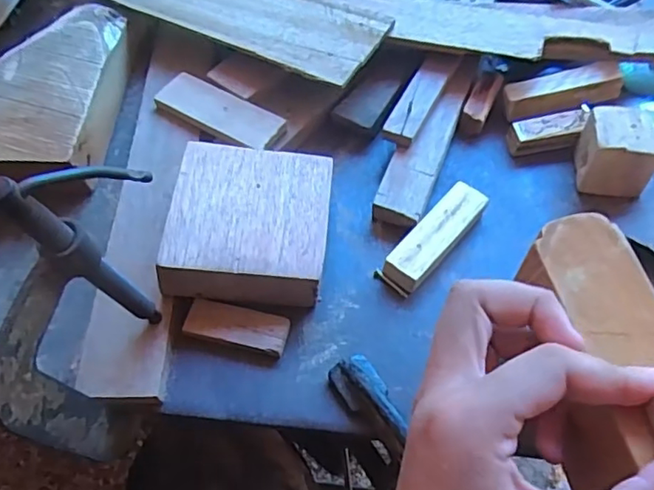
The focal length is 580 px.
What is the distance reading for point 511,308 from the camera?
236 millimetres

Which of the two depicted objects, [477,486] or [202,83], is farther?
[202,83]

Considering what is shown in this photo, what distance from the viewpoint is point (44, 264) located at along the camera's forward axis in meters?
0.23

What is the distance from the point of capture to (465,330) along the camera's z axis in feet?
0.77

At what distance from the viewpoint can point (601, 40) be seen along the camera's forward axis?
39.0cm

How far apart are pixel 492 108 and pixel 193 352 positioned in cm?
25.4

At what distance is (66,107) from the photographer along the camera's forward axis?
14.50 inches

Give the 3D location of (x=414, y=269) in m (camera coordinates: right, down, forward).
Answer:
(0.049, 0.014, 0.334)

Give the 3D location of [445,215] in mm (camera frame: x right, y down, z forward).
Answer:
(70, -18, 352)

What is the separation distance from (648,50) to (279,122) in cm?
24.3

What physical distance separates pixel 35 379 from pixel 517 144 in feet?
1.04

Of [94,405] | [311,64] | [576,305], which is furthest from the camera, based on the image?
[311,64]

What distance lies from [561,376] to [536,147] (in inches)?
8.69

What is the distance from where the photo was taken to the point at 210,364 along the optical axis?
322 millimetres

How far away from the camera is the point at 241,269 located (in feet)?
1.01

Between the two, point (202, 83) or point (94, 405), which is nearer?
point (94, 405)

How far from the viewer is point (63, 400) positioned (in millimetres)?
254

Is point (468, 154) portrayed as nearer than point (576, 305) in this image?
No

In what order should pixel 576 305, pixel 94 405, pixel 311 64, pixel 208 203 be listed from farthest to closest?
pixel 311 64 > pixel 208 203 > pixel 94 405 > pixel 576 305

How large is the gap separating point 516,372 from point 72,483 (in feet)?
2.83

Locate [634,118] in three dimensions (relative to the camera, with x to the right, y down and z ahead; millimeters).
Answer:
(185, -76, 362)

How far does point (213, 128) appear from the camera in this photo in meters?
0.39

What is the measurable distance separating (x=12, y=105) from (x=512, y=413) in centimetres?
34.8
